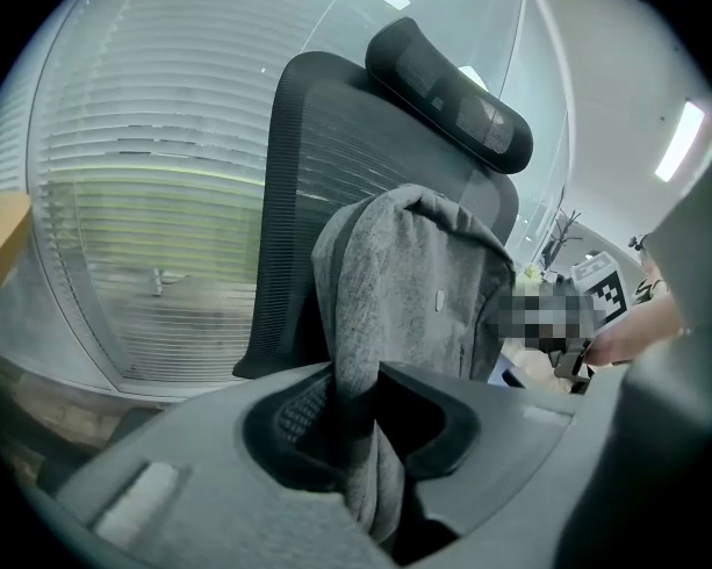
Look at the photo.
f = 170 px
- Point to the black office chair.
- (309, 157)
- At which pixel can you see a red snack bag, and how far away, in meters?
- I can't tell, because I don't see any red snack bag.
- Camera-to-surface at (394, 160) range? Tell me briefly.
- The surface at (394, 160) sits 0.249 m from the camera.
